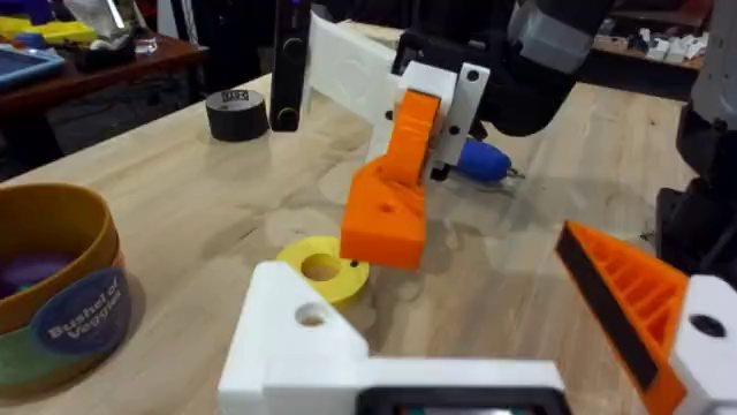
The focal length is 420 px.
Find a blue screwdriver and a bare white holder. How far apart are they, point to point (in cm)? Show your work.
Blue screwdriver: at (484, 161), depth ≈ 51.7 cm
Bare white holder: at (302, 334), depth ≈ 12.8 cm
Gap in the image plane ≈ 19.3 cm
Depth gap = 51.7 − 12.8 = 38.9 cm
Straight-line distance = √(gap in the image plane² + depth gap²) = √(19.3² + 38.9²) = 43.4 cm
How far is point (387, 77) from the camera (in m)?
0.310
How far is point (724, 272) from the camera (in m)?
0.381
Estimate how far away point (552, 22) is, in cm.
30.8
